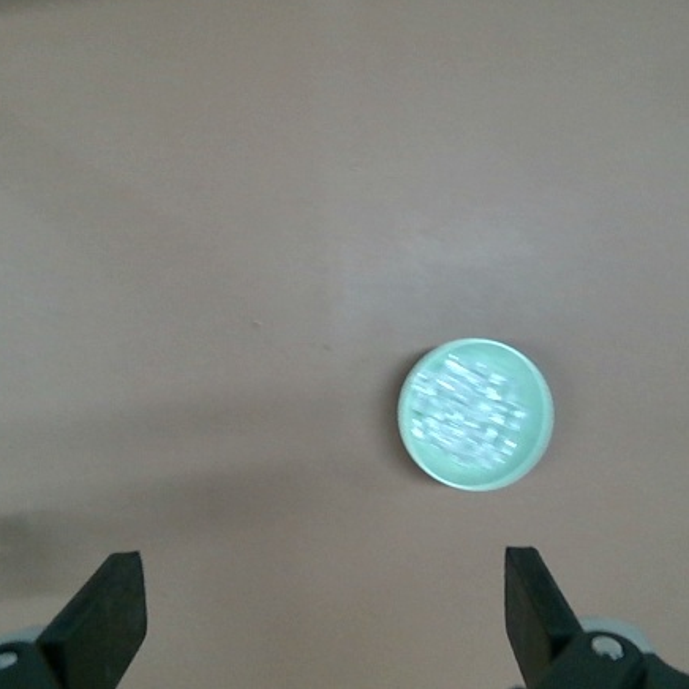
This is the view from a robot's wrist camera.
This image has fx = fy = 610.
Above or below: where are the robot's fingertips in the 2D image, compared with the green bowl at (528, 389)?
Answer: below
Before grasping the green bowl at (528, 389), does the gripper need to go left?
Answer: no
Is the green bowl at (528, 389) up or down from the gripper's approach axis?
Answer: down
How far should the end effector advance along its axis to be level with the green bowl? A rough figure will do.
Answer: 40 centimetres
